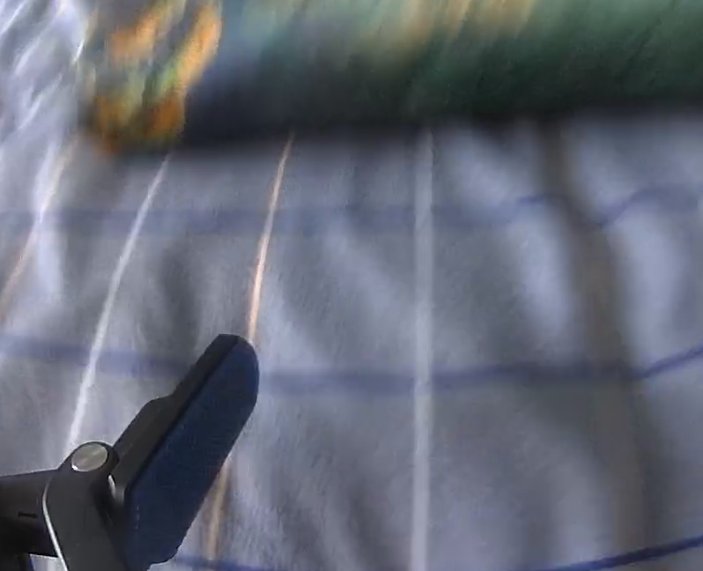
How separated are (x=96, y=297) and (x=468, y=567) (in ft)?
0.46

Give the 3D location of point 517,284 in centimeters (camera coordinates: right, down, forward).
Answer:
(4.7, 0.0, 15.1)

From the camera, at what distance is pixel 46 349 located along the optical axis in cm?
17.0

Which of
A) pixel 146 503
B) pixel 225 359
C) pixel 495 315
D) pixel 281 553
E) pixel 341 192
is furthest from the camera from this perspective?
pixel 341 192

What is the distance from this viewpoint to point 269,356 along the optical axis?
6.06 inches

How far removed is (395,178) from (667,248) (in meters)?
0.09

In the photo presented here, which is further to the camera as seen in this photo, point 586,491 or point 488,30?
point 488,30

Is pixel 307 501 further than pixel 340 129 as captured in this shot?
No

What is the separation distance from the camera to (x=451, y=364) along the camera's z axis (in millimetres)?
143

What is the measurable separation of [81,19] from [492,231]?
271 millimetres

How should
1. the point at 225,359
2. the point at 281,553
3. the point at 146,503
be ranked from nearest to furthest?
the point at 146,503 → the point at 225,359 → the point at 281,553

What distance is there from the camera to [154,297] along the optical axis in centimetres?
17.1

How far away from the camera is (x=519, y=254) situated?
0.508 feet

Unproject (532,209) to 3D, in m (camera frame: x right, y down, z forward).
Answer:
(0.056, -0.023, 0.161)

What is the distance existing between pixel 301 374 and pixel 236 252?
0.157 feet

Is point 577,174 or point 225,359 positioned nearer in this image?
point 225,359

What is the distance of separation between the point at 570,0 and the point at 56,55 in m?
0.26

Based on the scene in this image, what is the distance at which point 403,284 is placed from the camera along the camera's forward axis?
0.16m

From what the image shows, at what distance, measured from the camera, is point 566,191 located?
0.530ft

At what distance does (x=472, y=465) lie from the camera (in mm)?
127

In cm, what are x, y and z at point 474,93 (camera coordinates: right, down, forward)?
(4.0, -6.3, 16.7)

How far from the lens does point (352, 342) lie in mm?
151

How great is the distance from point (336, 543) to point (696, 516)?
0.09m
